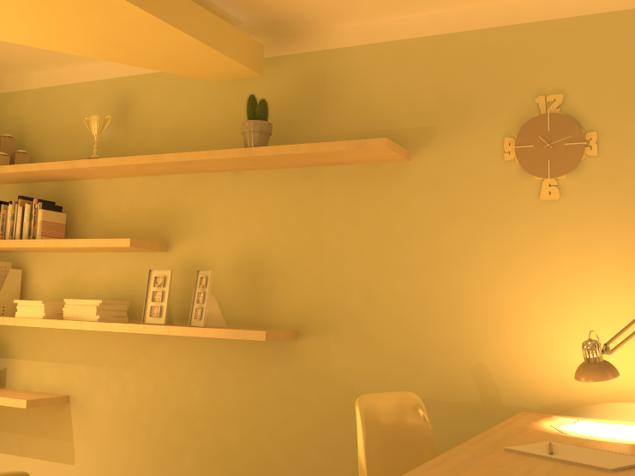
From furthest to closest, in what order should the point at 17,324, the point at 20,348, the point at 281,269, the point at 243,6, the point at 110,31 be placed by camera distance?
the point at 20,348 > the point at 17,324 > the point at 281,269 > the point at 243,6 > the point at 110,31

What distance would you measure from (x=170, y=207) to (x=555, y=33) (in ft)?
6.58

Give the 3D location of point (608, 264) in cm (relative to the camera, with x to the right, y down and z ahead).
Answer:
(111, 10, 296)

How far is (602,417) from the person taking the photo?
2922 mm

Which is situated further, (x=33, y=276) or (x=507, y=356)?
(x=33, y=276)

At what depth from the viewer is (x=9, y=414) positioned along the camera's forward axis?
4.18 metres

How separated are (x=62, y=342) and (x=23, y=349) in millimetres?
284

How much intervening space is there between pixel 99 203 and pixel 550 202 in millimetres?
2334

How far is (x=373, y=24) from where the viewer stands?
3.49 metres

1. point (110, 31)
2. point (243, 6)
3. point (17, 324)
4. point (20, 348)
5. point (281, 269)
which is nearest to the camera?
point (110, 31)

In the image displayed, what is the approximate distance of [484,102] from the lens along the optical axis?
3.23 m

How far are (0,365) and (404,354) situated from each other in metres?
2.38

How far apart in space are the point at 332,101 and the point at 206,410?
159 cm

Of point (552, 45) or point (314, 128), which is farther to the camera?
point (314, 128)

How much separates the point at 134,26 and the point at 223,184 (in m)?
1.02

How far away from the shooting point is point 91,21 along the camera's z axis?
9.53ft

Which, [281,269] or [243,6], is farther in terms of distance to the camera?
[281,269]

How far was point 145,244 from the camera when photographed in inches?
145

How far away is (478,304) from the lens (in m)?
3.16

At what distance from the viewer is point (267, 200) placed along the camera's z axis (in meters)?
3.63

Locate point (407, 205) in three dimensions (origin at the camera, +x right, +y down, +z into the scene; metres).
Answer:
(0.39, -0.14, 3.33)

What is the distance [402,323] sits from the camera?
10.8 ft

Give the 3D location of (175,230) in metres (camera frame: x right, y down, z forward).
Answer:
(-0.72, -0.04, 3.84)
